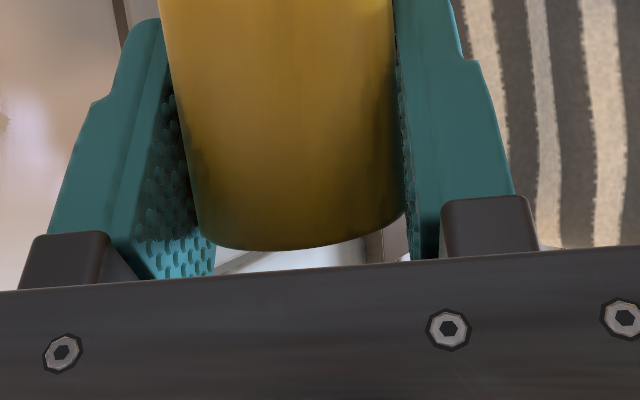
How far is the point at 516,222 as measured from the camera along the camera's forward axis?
0.248 ft

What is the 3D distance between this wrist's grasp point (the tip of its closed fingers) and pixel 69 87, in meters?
0.091

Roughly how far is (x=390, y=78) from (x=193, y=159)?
0.120ft

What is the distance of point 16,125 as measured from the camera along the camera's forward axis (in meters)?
0.172

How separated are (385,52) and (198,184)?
39mm

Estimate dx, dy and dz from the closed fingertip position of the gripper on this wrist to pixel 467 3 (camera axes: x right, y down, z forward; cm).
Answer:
(6.6, -5.5, 11.8)

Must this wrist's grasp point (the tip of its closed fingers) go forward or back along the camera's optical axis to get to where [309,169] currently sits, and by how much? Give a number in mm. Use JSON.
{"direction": "back", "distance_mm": 34}

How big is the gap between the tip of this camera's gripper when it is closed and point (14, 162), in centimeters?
9.6

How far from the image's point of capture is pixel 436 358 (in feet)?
0.201

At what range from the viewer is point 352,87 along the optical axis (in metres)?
0.094

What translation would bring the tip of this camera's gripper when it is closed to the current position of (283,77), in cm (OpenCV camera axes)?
(-0.1, 0.8, -3.8)

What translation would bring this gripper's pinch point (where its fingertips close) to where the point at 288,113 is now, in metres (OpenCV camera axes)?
(0.000, 0.013, -0.037)

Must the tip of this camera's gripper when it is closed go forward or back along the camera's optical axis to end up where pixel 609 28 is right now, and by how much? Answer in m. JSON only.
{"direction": "forward", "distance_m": 0.087}

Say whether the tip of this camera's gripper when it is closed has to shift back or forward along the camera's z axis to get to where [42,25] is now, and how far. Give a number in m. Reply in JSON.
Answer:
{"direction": "forward", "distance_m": 0.047}

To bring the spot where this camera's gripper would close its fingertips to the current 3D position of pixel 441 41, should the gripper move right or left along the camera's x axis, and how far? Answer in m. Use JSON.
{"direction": "right", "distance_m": 0.025}

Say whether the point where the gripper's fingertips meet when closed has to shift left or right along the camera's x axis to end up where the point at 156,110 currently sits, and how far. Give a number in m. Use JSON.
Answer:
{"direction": "left", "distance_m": 0.023}

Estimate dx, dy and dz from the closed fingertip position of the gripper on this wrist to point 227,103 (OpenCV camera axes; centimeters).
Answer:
(-1.0, 1.2, -3.5)

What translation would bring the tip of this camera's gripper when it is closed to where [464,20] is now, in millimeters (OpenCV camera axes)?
(65, -48, 121)

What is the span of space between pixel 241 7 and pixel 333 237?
3.9 cm

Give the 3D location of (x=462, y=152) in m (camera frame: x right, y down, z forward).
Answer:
(0.020, -0.007, 0.085)
